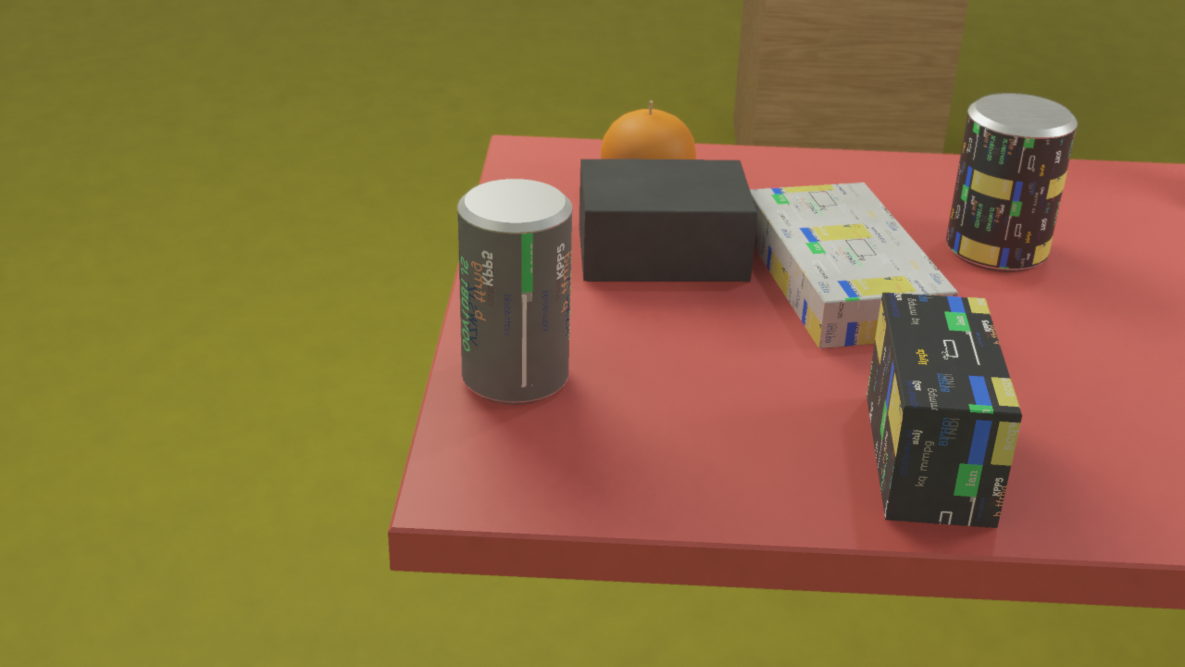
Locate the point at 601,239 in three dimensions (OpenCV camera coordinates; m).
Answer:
(0.006, -0.064, 0.969)

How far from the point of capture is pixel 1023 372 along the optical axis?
89.9cm

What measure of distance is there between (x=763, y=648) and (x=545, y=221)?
1042mm

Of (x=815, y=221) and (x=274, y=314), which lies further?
(x=274, y=314)

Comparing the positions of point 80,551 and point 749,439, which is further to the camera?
point 80,551

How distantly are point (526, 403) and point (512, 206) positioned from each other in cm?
12.3

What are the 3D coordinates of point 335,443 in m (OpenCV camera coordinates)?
(-0.372, 0.159, 2.046)

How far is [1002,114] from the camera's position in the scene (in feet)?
3.22

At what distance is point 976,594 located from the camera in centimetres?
75.3

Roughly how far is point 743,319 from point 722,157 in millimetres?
267

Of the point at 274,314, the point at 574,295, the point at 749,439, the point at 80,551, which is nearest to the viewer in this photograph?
the point at 749,439

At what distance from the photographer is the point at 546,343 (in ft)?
2.73

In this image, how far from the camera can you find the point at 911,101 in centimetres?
254.1

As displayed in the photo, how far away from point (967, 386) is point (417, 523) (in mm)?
300

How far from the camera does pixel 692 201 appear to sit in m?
0.97

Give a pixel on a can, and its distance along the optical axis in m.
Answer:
(515,290), 0.807 m

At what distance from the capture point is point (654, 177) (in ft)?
3.30

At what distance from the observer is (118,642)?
1686 millimetres
